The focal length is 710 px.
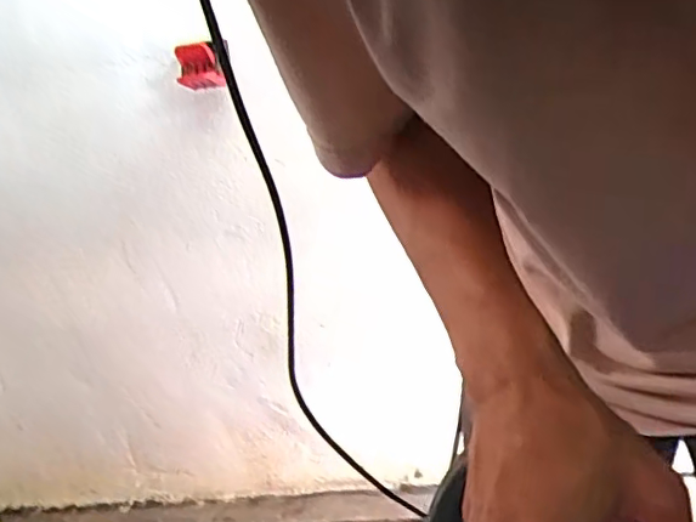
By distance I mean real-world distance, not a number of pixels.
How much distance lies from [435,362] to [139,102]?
954 mm

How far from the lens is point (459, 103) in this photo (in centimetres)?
29.0

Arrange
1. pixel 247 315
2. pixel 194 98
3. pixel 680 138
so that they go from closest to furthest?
pixel 680 138, pixel 194 98, pixel 247 315

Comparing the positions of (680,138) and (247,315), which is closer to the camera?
(680,138)

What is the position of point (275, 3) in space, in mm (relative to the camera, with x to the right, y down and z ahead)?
(-36, -128, 351)

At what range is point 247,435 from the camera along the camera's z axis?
1.736 m

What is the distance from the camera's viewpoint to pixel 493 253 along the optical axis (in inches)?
14.76

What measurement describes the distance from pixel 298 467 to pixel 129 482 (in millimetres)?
440

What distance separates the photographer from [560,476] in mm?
301

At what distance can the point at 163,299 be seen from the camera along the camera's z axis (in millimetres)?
1691

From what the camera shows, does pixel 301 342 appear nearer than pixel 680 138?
No

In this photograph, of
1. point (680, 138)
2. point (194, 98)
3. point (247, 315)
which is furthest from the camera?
point (247, 315)

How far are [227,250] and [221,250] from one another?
1.4 centimetres

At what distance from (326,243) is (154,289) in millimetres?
417

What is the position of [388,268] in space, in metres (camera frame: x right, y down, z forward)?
(0.099, 0.020, 1.751)

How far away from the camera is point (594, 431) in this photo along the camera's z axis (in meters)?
0.307

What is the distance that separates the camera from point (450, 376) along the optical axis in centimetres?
177.9

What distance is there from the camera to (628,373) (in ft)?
1.494

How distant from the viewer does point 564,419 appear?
31.3cm

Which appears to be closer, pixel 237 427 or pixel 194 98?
pixel 194 98

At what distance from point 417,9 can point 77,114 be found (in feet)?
4.615

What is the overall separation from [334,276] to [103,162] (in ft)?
1.898

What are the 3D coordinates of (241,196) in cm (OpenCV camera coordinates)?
(-23.3, -14.2, 153.5)
